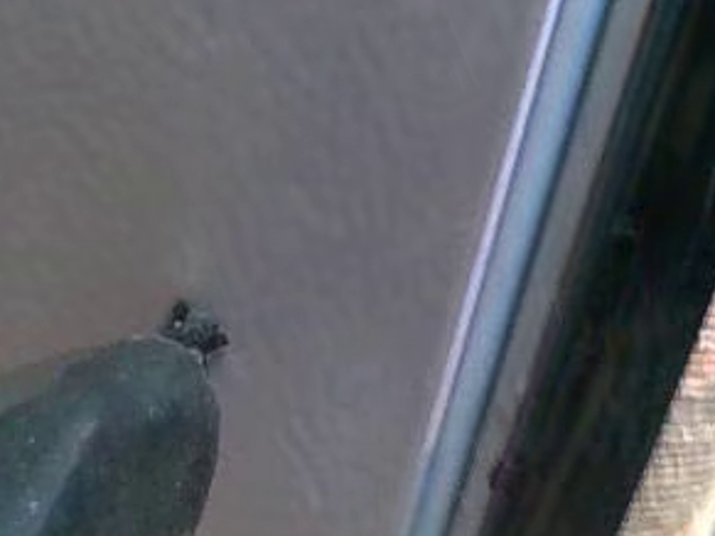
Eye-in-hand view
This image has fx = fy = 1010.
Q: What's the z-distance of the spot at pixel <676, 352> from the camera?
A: That's 0.109 m.
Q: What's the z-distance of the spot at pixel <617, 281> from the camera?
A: That's 0.106 m.
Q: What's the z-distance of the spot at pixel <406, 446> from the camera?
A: That's 0.115 m.
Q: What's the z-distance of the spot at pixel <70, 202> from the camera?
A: That's 0.105 m.
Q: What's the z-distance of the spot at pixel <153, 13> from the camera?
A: That's 0.096 m.
